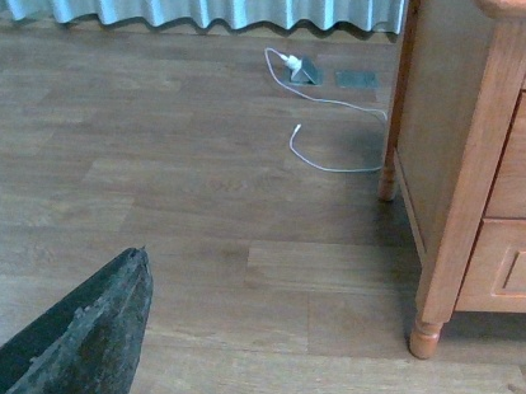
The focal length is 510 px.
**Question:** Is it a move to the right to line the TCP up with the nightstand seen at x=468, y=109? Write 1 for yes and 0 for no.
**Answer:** 1

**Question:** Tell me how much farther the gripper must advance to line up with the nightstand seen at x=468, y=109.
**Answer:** Moving straight along its axis, the tool tip reaches the level of the nightstand seen at x=468, y=109 after 36.2 centimeters.

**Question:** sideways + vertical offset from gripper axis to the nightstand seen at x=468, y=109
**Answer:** The alignment correction needed for the nightstand seen at x=468, y=109 in the gripper's frame is 14.8 centimeters right and 12.2 centimeters down.

